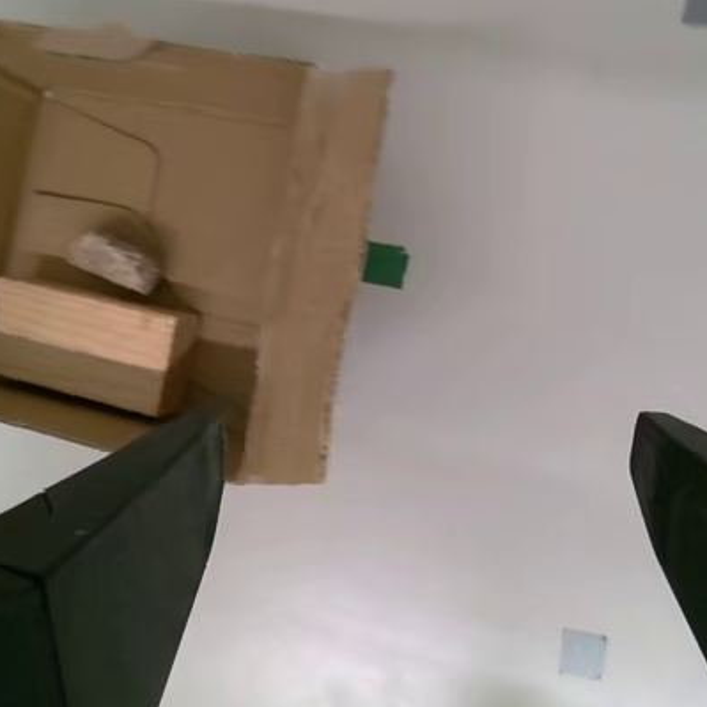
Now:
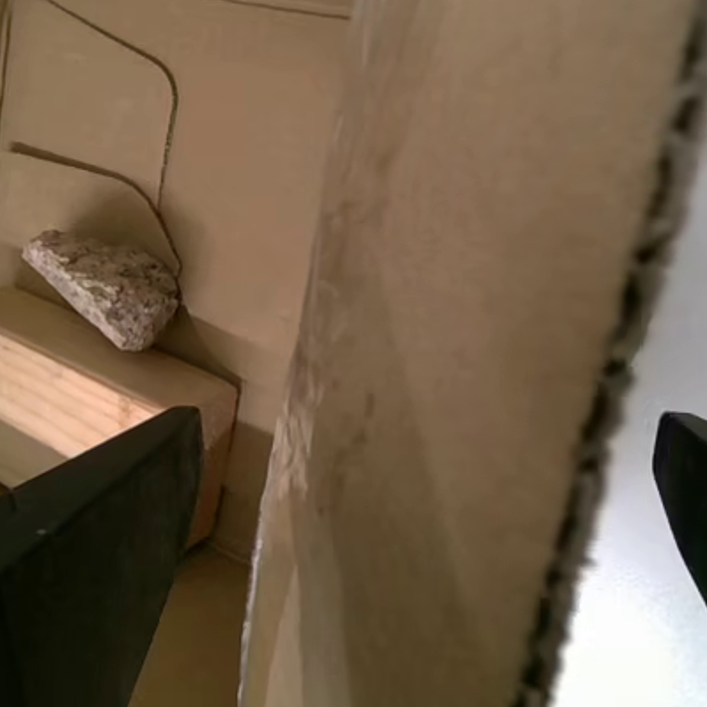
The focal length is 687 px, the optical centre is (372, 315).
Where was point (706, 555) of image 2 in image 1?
on the gripper
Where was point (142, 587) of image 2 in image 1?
on the gripper
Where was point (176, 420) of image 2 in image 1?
on the gripper
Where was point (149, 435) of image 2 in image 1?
on the gripper
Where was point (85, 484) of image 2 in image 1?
on the gripper
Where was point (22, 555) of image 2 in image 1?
on the gripper
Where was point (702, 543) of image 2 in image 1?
on the gripper
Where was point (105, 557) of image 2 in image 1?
on the gripper
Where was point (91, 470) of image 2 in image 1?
on the gripper
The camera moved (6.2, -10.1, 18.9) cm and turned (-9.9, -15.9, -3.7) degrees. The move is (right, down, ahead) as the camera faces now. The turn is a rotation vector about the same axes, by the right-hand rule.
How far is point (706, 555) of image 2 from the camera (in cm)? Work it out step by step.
Match in image 1: it moves with the camera, so can't triangulate
Estimated depth ≈ 9.1 cm
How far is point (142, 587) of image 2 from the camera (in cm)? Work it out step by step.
Match in image 1: it moves with the camera, so can't triangulate
Estimated depth ≈ 8.4 cm
